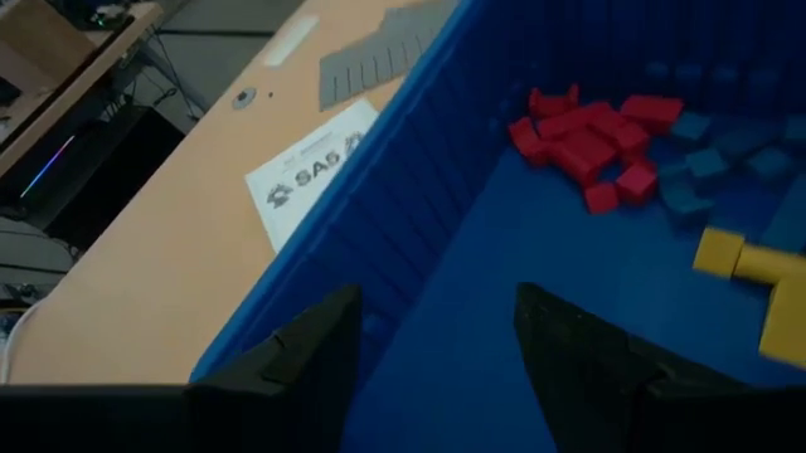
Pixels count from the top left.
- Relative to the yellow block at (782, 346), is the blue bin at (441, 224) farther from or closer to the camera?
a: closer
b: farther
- b
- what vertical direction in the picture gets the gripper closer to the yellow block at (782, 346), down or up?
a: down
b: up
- a
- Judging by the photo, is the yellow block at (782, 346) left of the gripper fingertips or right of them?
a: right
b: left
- a
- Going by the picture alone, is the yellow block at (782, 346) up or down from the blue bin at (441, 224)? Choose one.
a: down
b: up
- a
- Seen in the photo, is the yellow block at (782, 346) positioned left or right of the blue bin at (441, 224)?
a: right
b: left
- a
